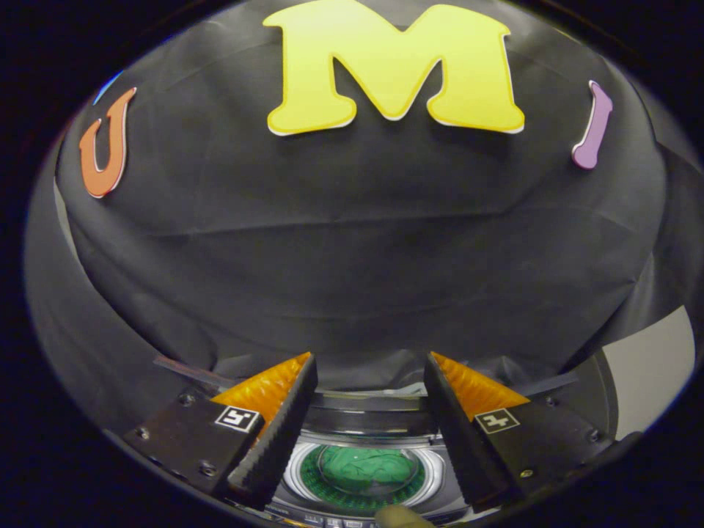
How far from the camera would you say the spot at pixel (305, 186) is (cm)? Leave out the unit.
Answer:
34.6
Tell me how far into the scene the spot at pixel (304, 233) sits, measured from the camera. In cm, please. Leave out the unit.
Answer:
40.9
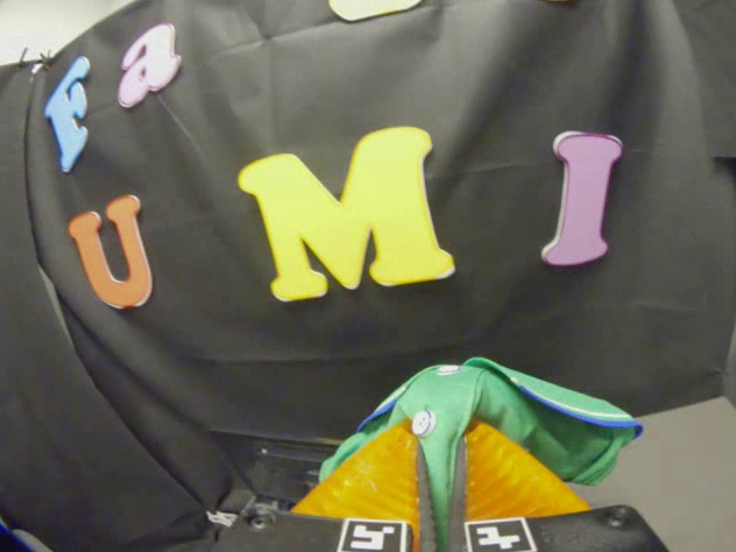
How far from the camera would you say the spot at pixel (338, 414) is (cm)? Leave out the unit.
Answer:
84.2
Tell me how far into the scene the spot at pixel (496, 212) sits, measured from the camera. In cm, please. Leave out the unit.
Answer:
61.8
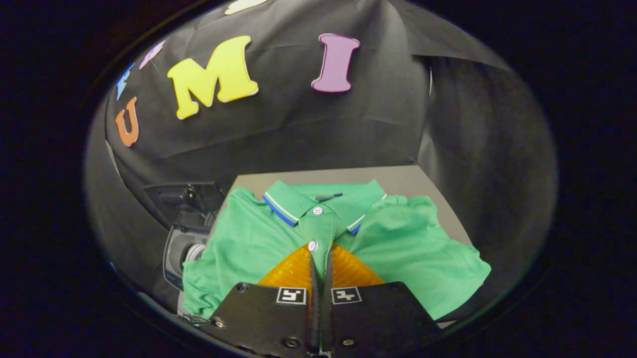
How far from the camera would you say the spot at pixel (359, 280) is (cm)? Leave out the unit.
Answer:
7.8
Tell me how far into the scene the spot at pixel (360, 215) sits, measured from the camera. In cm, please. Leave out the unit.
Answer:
16.0
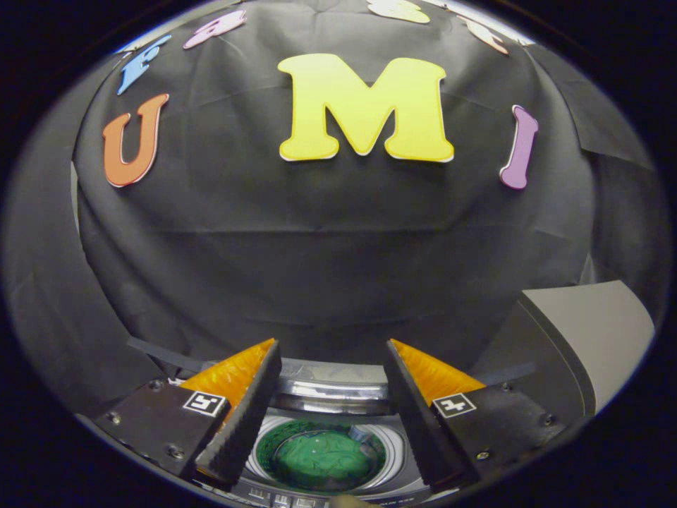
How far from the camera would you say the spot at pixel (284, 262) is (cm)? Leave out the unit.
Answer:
53.5
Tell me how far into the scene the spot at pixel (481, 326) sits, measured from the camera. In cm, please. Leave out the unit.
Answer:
62.9
